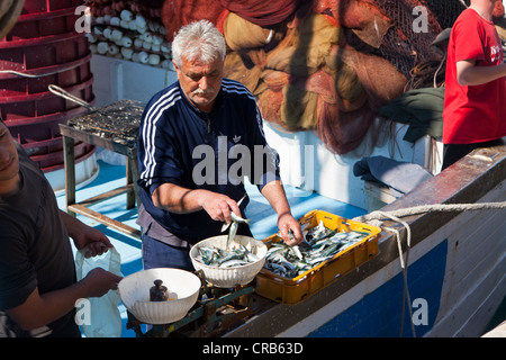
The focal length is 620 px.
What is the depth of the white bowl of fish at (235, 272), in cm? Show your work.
Opposite edges: (189, 254), (266, 254)
Physical span ≈ 34.3 cm
Apparent span = 266 − 189 = 77 px
Depth = focal length × physical span / apparent span = 620 × 34.3 / 77 = 276.2 cm
